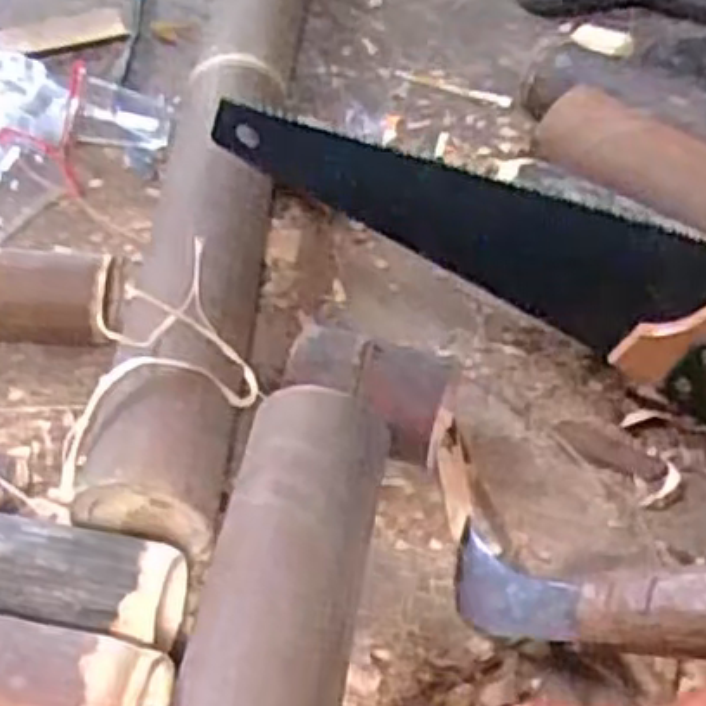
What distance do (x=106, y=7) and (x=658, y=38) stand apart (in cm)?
52.2

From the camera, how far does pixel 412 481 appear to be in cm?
67.5

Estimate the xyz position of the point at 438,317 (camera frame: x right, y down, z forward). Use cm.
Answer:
(6.1, -2.6, 79.1)

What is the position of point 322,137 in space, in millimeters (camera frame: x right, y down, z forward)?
(-21, -147, 739)

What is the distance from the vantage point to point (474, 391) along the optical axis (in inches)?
29.16

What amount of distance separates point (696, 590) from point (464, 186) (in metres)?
0.30

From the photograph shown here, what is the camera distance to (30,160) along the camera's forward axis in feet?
2.76

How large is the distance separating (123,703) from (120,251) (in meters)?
0.42

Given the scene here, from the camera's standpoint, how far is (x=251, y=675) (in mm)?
509

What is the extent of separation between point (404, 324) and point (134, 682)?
0.36 m

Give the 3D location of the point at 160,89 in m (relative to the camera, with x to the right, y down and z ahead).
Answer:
(-0.180, -0.246, 0.997)

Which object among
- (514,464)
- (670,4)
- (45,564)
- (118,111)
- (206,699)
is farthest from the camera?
(670,4)

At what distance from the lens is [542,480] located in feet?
2.27

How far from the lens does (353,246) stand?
84.1cm

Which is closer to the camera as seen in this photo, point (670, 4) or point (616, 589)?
point (616, 589)

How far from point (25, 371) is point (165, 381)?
16.9 cm

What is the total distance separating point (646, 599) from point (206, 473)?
0.24 metres

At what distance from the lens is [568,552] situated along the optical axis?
2.130 ft

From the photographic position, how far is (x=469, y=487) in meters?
0.68

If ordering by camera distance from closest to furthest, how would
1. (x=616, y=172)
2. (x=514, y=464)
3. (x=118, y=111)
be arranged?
(x=514, y=464), (x=616, y=172), (x=118, y=111)

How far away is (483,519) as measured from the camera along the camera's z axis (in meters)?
0.66

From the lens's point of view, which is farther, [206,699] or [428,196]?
[428,196]

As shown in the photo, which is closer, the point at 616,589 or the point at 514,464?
the point at 616,589
